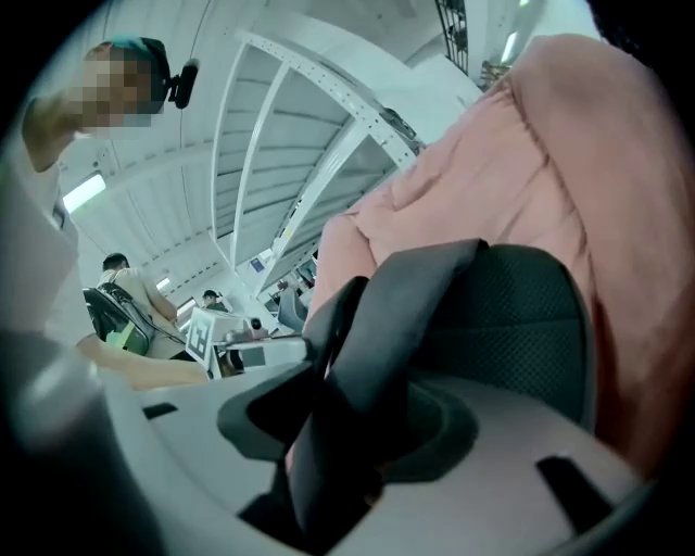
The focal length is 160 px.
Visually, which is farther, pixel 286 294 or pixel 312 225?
pixel 286 294

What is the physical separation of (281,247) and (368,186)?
2.190 feet

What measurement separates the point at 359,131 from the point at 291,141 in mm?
607

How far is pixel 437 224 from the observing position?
215 mm

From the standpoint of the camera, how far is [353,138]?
14.79 inches

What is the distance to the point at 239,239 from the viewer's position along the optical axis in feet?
3.991

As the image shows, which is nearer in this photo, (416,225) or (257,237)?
(416,225)

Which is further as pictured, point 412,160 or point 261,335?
point 412,160

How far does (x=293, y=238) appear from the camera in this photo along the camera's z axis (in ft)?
2.746

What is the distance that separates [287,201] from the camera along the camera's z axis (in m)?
1.300

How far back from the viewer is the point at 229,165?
36.43 inches

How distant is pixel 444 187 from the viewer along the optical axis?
0.196 meters

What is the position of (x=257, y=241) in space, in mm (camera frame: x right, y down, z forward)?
(-949, -397, 1558)

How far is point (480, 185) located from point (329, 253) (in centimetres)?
33.7

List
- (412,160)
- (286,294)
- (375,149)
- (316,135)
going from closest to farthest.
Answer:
(412,160) < (375,149) < (316,135) < (286,294)

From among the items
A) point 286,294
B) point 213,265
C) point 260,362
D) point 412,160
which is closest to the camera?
point 260,362

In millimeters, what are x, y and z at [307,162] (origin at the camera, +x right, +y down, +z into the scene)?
(-291, -831, 996)

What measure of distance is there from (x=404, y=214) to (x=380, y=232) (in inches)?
2.51

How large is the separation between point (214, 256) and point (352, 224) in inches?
191.04

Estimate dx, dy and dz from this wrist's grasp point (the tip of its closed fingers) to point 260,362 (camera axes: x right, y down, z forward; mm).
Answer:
(-76, 24, 27)

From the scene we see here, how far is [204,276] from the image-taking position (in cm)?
359.3

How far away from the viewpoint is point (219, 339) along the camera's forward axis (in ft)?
0.535

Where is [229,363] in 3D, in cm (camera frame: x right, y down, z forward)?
(-13.7, 9.6, 15.2)

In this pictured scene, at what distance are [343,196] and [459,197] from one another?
30.86 inches

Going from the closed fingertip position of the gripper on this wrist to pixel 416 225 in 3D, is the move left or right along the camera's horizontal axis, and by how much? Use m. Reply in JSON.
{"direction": "right", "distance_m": 0.115}

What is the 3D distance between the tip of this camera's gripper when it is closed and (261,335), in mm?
173

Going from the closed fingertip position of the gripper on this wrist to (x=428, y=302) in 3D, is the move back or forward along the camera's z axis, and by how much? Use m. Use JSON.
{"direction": "back", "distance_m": 0.029}
